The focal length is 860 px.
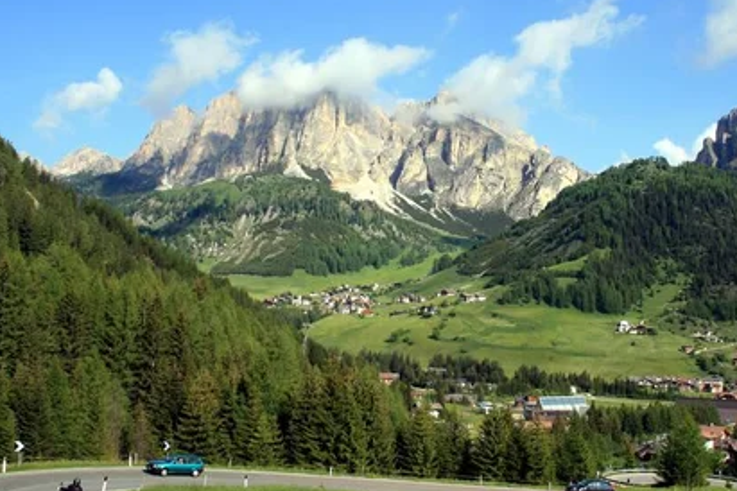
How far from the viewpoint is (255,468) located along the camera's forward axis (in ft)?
260

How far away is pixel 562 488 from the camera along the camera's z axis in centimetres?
7598

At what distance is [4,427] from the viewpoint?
80387 millimetres

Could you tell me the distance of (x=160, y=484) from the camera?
58393 mm

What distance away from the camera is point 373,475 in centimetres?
7751

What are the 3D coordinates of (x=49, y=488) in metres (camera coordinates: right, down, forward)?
(-19.94, 15.25, 55.95)

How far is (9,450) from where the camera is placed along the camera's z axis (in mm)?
79922

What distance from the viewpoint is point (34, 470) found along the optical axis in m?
66.0

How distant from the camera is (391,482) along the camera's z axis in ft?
223

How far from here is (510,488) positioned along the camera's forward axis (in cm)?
6957
